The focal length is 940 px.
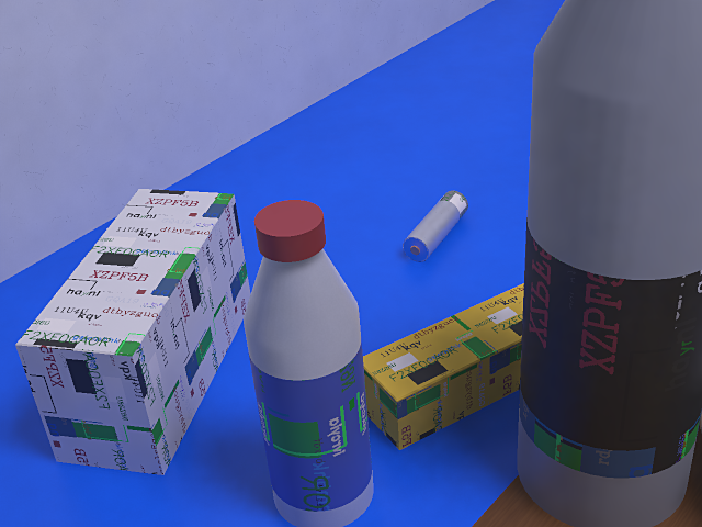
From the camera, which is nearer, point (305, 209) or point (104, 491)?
point (305, 209)

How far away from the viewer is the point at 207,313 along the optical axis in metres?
0.567

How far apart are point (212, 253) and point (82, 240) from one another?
20.4 cm

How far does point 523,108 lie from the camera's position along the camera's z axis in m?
0.864

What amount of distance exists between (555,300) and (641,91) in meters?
0.105

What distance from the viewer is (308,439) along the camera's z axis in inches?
17.47

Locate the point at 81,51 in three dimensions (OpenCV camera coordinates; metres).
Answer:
(-0.195, -0.153, 0.680)

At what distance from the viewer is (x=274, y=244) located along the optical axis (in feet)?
1.301

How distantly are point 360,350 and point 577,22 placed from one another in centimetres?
17.8

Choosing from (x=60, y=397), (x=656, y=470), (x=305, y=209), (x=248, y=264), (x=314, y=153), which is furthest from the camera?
(x=314, y=153)

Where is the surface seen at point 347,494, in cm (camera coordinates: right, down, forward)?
(-0.2, 11.6, 47.1)

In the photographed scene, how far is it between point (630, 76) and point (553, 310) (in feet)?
0.376

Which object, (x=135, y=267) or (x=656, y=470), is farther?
(x=135, y=267)

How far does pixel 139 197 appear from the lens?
60.1 centimetres

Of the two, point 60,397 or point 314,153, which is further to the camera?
point 314,153

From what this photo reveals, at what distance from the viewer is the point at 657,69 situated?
334 mm

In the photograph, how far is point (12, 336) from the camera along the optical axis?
634mm

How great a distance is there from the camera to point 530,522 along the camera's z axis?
0.476 meters

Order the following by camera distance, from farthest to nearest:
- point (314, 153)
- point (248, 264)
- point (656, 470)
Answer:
point (314, 153)
point (248, 264)
point (656, 470)

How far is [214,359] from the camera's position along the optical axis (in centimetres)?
58.3

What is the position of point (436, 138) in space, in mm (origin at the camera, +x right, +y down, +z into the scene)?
(75, -109, 826)

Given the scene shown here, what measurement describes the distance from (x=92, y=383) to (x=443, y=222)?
0.962 feet

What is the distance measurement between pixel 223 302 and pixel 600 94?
314mm
